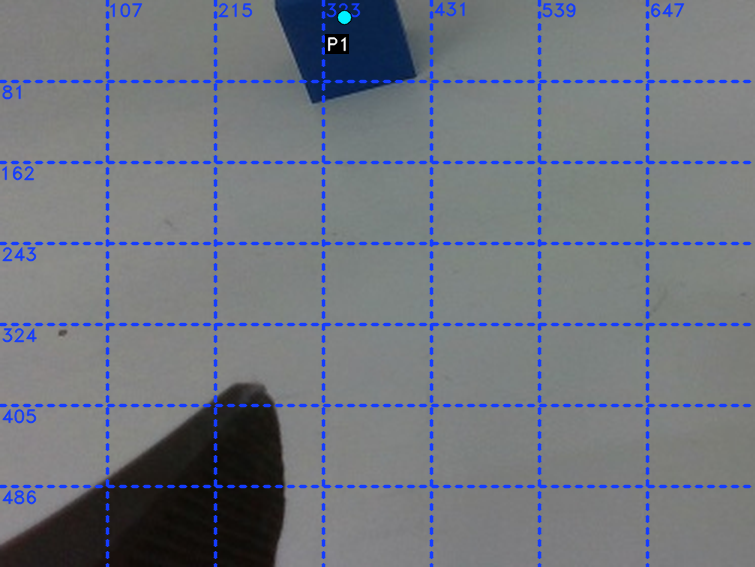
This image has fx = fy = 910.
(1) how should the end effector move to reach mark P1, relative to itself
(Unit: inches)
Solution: 3.2in left, then 0.4in up, then 12.3in forward
